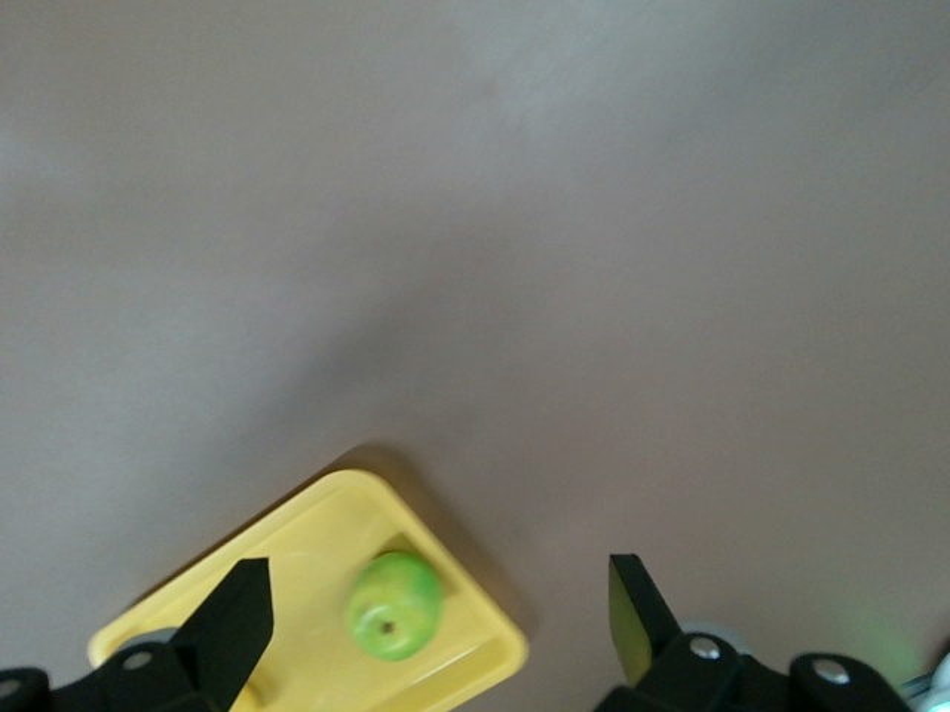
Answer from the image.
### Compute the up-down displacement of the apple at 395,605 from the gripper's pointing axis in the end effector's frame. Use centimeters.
down: 17.7 cm

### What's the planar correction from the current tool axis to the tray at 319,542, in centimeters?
left: 13.0 cm and down: 14.7 cm

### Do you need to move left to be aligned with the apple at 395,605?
yes

